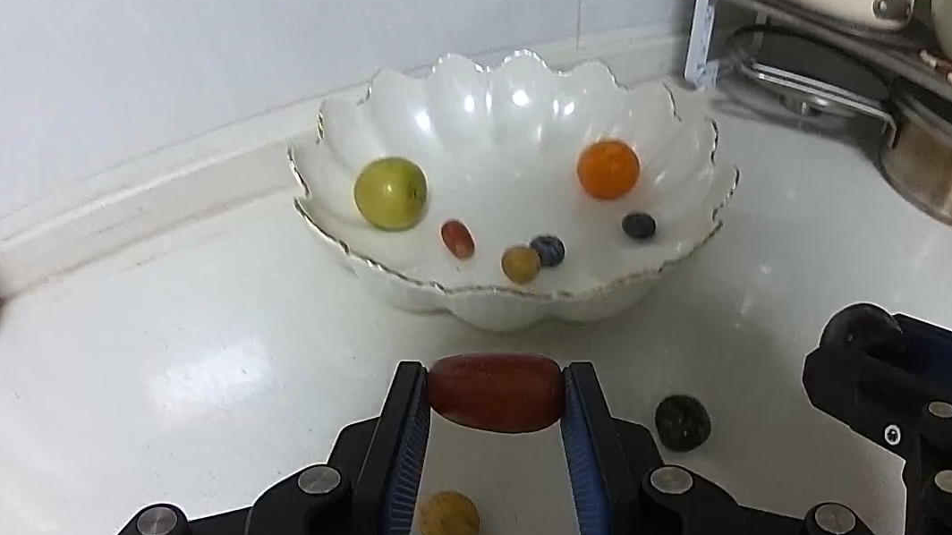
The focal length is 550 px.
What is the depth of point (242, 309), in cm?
32.4
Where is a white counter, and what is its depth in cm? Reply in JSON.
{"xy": [141, 391], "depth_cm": 27.1}
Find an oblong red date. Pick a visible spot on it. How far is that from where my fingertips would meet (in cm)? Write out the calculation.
Where the fingertips would meet: at (492, 379), depth ≈ 13.1 cm
Oblong red date: at (495, 391), depth ≈ 11.4 cm
Forward = object depth − fingertip depth = 11.4 − 13.1 = -1.7 cm
Right of the fingertips ≈ 0.1 cm
Down from the fingertips ≈ -0.2 cm
Straight-line distance = √(forward² + right² + down²) = √((-1.7)² + 0.1² + (-0.2)²) = 1.7 cm
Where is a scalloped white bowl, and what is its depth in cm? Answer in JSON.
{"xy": [501, 114], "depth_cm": 45.1}
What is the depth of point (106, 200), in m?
0.348
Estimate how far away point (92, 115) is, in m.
0.317
